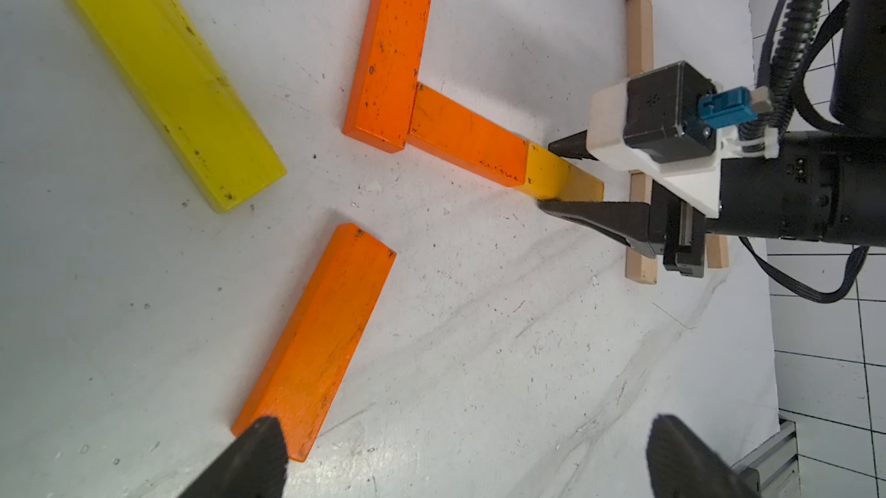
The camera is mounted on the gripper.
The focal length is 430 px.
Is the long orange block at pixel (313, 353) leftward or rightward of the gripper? Left.
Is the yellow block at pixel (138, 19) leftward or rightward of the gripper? Left.
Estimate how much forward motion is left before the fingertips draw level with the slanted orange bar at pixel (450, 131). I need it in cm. About 16.5 cm.
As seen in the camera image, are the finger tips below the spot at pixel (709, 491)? No.
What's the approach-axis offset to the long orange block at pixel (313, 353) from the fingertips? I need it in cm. About 6.8 cm.
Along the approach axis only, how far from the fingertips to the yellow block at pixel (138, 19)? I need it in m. About 0.094 m.
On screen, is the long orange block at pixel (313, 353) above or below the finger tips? Above.
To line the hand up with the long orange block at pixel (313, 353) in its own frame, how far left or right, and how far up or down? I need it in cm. 5.8 cm to the left; 4.8 cm down.
